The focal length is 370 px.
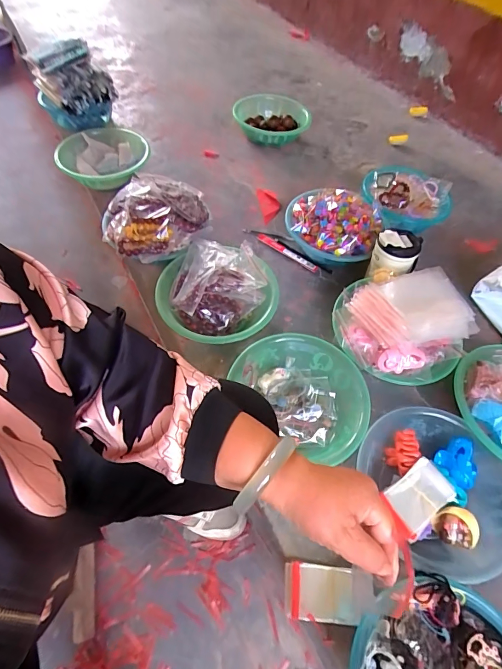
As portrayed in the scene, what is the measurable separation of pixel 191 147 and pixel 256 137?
0.727ft

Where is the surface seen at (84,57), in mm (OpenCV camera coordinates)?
(-493, -819, 1089)

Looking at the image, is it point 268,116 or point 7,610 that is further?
point 268,116

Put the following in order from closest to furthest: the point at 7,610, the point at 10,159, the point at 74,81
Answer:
1. the point at 7,610
2. the point at 74,81
3. the point at 10,159

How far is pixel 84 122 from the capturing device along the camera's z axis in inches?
47.73

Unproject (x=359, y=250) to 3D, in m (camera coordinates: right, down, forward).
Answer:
(0.238, -0.185, 0.809)

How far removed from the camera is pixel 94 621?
629mm

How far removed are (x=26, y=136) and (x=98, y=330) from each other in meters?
1.684

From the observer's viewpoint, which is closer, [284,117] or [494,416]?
[494,416]

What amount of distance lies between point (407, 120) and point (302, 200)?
0.779 metres

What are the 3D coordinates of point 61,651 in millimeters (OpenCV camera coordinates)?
(-318, 532, 617)

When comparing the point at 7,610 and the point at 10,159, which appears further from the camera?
the point at 10,159

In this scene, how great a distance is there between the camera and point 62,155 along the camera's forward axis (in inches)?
41.24

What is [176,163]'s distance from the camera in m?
1.170

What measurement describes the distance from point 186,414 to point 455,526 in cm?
48.6

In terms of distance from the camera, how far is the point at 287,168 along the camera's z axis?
1.190m

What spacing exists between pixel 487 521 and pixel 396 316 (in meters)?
0.342

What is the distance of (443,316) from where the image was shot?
0.660 metres

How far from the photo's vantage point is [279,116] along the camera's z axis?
1252 mm

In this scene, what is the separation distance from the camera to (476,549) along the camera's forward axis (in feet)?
1.748

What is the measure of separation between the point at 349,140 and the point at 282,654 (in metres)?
1.431

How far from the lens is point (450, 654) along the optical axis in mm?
420

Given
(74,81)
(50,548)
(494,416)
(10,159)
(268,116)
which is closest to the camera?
(50,548)
